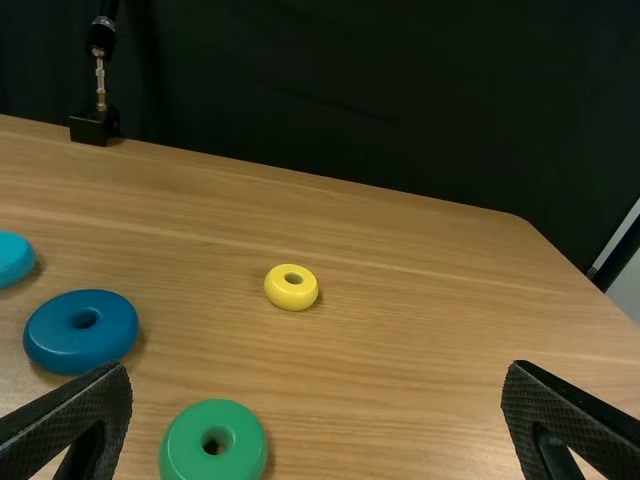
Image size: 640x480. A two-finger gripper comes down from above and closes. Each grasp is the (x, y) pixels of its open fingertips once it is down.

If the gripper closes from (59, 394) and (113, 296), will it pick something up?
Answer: Yes

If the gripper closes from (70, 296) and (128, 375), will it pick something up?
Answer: Yes

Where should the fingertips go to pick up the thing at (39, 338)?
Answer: [[4, 353], [153, 324]]

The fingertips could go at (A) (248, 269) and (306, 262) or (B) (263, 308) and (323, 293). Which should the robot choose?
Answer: B

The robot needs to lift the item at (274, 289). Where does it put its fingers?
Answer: [[252, 283], [326, 302]]

